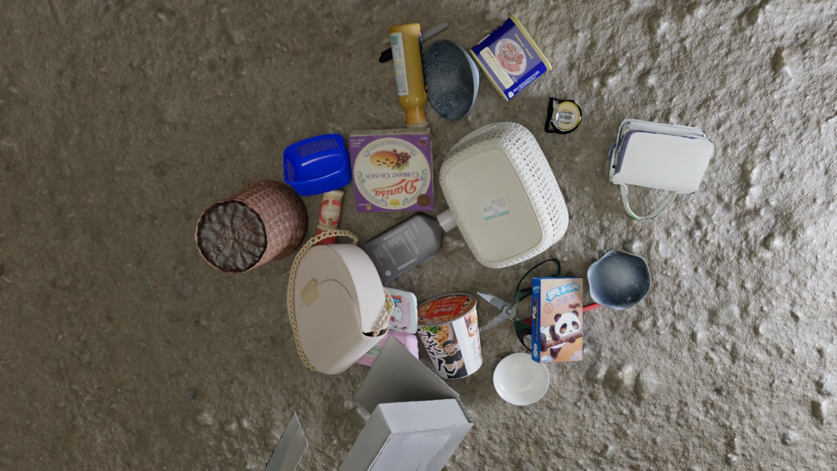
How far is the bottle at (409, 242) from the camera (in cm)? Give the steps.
Endpoints: (374, 263), (453, 216)
True size: about 16.9 cm
Size in the image = sqrt((453 - 374)^2 + (263 - 216)^2) = 92 px
Focal length: about 600 px
Depth = focal length * true size / size in the image = 600 * 16.9 / 92 = 110.2 cm
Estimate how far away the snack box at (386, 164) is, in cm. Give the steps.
Endpoints: (351, 167), (433, 167)
True size: about 14.6 cm
Size in the image = 433 - 351 = 82 px
Depth = focal length * true size / size in the image = 600 * 14.6 / 82 = 106.8 cm
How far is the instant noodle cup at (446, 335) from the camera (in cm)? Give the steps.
Endpoints: (450, 293), (450, 379)
True size: about 15.7 cm
Size in the image = 379 - 293 = 86 px
Depth = focal length * true size / size in the image = 600 * 15.7 / 86 = 109.5 cm
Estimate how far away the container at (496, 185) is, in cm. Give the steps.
Endpoints: (471, 131), (534, 256)
True size: about 24.0 cm
Size in the image = sqrt((534 - 471)^2 + (256 - 131)^2) = 140 px
Depth = focal length * true size / size in the image = 600 * 24.0 / 140 = 102.9 cm
